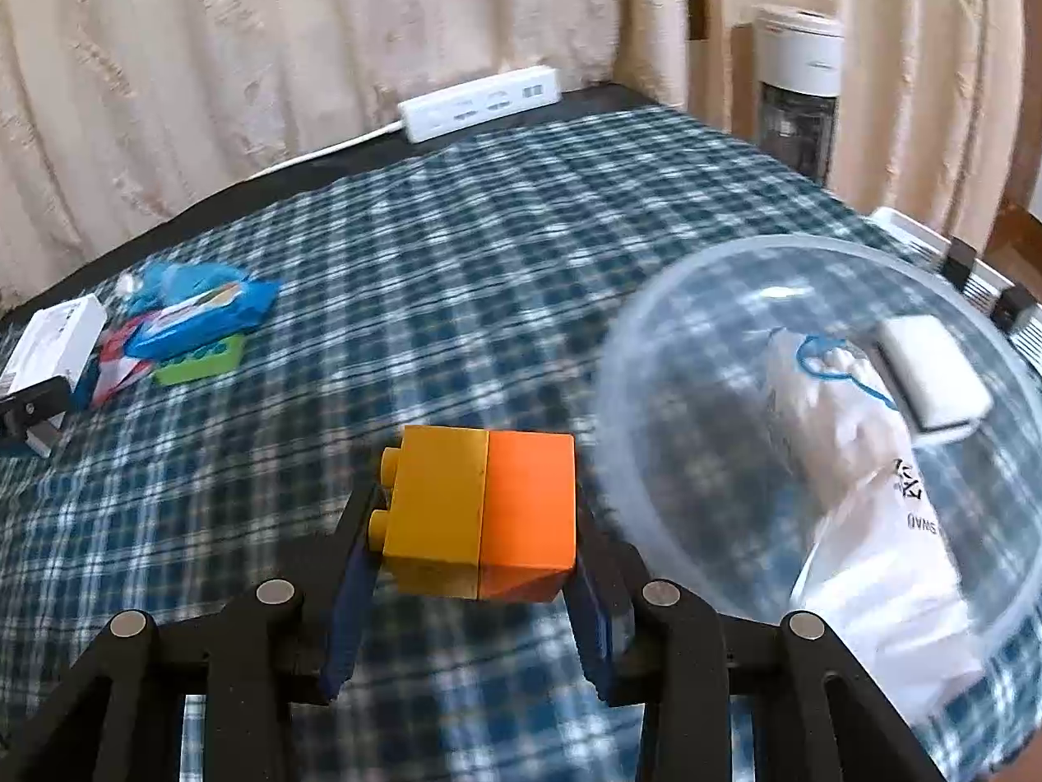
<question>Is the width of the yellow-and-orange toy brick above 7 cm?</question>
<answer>Nope</answer>
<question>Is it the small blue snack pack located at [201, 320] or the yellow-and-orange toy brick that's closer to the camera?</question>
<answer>The yellow-and-orange toy brick is closest.</answer>
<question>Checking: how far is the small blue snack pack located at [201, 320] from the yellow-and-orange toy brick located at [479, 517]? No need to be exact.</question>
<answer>I'd say 25 cm.</answer>
